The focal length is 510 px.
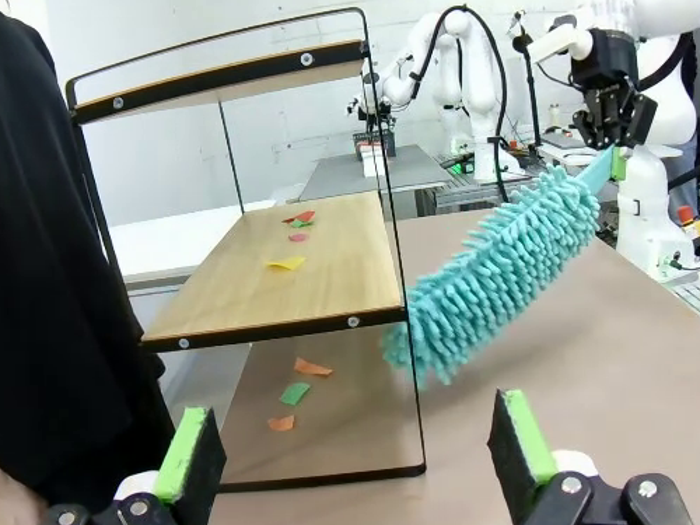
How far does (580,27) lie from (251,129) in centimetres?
301.6

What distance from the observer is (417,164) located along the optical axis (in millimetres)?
2298

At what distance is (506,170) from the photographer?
6.711ft

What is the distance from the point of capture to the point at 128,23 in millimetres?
2269

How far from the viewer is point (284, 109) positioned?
331.5 centimetres

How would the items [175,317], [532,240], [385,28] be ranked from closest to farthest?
1. [175,317]
2. [532,240]
3. [385,28]

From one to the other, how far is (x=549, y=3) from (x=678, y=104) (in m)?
2.940

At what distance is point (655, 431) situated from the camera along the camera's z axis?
15.18 inches

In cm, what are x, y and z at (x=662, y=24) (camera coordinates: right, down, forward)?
(43.0, -31.9, 54.3)

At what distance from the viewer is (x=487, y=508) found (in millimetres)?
353

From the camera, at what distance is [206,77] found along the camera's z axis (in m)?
0.297

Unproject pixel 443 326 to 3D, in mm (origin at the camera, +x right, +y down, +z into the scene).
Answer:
(86, 59, 459)

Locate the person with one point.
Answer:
[9,518]

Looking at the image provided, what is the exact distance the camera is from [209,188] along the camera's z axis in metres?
2.960

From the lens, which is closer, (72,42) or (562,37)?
(562,37)

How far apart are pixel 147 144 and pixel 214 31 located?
129.6cm

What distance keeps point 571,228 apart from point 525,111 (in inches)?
116.59

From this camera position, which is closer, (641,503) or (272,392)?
(641,503)
